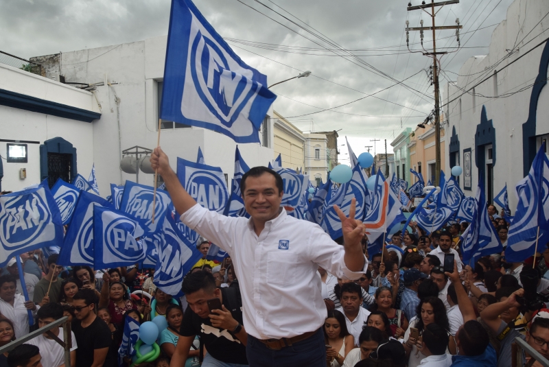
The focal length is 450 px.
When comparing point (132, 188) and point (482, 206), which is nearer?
point (482, 206)

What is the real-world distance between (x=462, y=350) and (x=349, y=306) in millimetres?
1370

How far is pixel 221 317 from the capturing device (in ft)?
8.02

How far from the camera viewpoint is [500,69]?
1332cm

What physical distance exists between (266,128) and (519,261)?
1896 cm

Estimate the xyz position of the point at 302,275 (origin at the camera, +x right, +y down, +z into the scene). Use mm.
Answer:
(132, 438, 2127)

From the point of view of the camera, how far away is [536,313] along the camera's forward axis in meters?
3.82

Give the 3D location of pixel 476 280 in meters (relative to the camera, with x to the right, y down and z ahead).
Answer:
(2.77, 1.33, 6.13)

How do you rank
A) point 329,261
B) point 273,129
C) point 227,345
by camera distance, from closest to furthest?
point 329,261 → point 227,345 → point 273,129

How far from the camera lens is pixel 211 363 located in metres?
2.98

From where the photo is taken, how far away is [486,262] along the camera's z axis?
6.34m

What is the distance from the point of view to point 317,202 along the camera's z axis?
795cm

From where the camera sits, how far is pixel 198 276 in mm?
3039

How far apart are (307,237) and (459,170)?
1602 cm

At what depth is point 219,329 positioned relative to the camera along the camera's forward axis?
9.42 ft

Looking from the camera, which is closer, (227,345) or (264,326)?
(264,326)

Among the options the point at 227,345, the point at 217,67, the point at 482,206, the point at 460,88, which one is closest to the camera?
the point at 227,345

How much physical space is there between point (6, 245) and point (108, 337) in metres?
2.16

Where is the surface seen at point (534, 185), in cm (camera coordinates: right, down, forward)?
(338, 3, 580)

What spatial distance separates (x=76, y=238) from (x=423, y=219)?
283 inches

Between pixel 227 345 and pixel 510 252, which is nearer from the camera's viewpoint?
pixel 227 345

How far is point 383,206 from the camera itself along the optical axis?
6898mm

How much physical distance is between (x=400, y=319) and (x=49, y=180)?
12.3m
